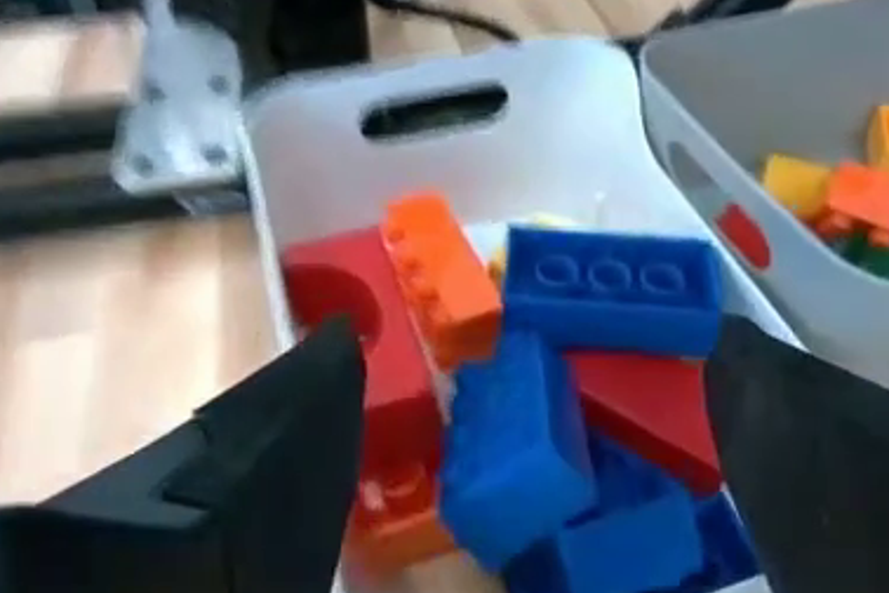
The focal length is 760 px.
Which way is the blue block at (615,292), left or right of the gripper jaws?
For the blue block at (615,292), it's right.

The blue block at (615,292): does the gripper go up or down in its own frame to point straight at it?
It's down.

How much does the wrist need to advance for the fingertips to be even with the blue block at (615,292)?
It's 10.8 cm.

